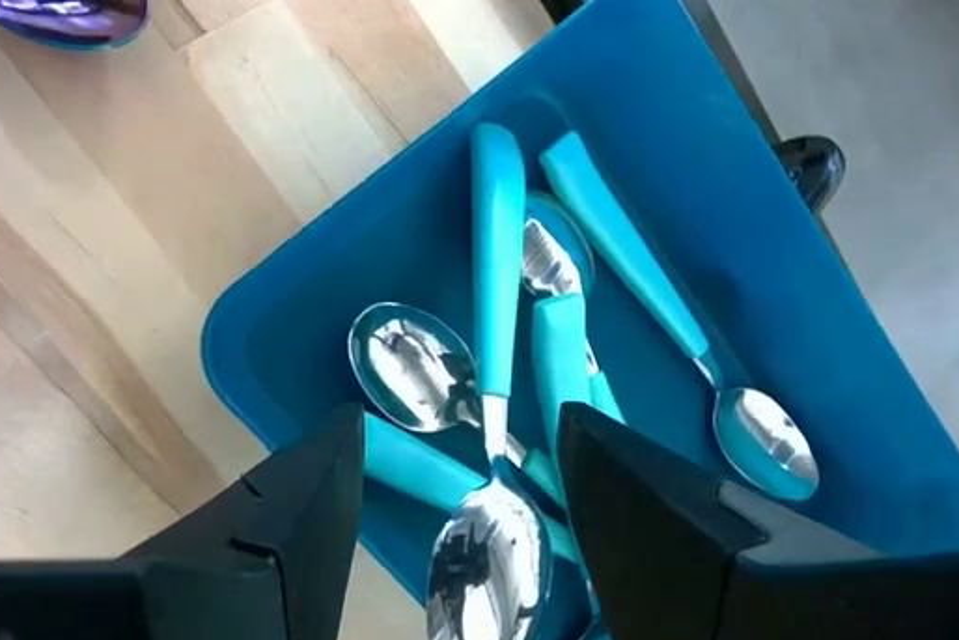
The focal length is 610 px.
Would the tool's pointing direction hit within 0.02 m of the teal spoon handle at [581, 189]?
No

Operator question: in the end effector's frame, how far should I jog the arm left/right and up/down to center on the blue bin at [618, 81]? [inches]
Aligning the claw with the blue bin at [618, 81] in gripper coordinates takes 2.5 in to the right and 2.5 in up.

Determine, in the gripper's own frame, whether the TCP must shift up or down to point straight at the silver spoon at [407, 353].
In gripper coordinates, pointing straight at the silver spoon at [407, 353] requires the gripper to move down.

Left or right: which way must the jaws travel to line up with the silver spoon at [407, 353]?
Left.

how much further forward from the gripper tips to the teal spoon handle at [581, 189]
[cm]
It's 14.4 cm.

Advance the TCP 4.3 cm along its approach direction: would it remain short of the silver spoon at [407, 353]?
Yes

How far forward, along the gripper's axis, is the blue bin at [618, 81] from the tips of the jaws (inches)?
Approximately 6.0 in.

